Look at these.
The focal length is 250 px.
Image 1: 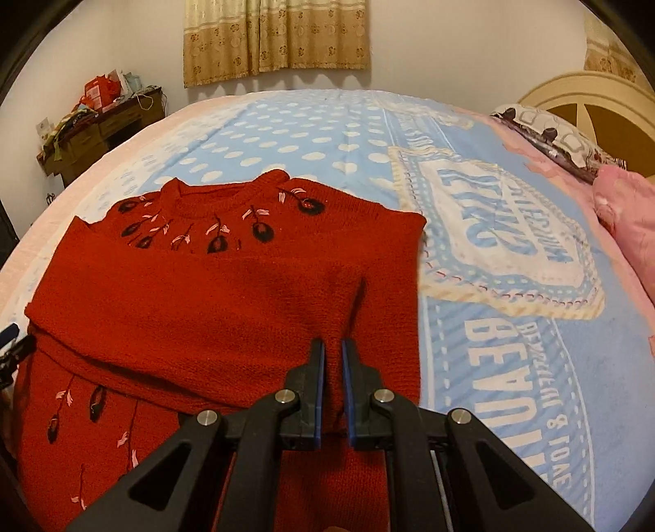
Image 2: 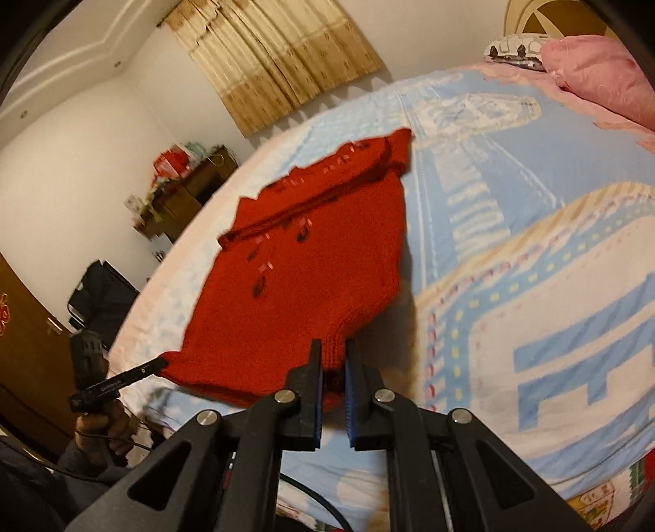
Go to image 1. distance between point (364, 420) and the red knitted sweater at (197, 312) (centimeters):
11.4
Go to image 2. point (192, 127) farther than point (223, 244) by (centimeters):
169.4
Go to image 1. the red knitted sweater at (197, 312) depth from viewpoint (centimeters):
13.4
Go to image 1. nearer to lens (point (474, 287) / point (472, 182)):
point (474, 287)
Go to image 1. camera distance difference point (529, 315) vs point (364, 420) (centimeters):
8.4
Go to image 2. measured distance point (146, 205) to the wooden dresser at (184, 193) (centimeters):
36.6
